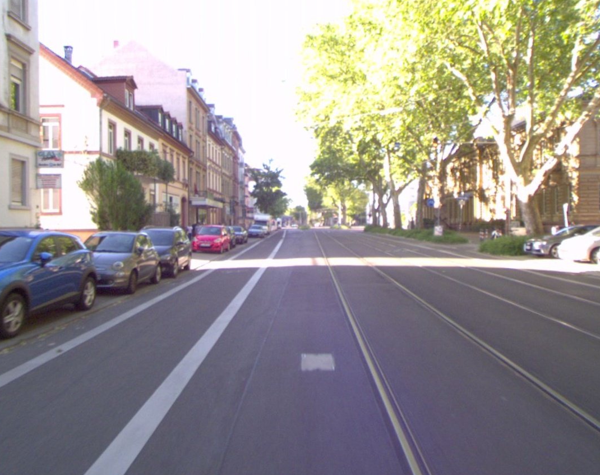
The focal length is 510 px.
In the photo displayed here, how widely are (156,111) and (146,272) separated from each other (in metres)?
28.9

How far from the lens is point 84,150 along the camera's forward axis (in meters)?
26.4

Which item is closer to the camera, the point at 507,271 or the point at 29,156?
the point at 507,271

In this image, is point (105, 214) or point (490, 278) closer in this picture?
point (490, 278)

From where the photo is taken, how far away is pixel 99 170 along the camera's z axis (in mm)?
26101

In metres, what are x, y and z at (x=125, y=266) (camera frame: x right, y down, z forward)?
(-4.13, 0.67, 11.90)

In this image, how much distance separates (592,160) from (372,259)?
26.3m

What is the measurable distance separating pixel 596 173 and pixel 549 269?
82.5 feet

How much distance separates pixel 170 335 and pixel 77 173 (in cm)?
2144

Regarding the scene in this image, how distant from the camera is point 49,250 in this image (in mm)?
8642

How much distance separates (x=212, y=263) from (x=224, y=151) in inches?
1932

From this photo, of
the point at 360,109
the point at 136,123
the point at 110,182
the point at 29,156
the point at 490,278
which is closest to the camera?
the point at 490,278

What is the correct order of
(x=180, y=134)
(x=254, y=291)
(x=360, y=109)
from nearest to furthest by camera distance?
1. (x=254, y=291)
2. (x=360, y=109)
3. (x=180, y=134)

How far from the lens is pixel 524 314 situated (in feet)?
29.9

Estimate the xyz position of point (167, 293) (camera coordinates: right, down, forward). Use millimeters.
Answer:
(-3480, 1448, 13281)

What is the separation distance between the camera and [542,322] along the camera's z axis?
27.3 ft

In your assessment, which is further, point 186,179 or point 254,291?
point 186,179

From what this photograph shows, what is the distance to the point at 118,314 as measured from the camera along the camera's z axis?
10221 mm

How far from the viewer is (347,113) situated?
1453 inches

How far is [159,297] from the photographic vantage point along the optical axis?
12.6 m

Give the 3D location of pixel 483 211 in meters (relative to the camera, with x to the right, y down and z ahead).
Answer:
(21.57, -3.09, 61.08)

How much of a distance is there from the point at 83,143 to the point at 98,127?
1.14 meters

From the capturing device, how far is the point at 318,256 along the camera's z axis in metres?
23.6
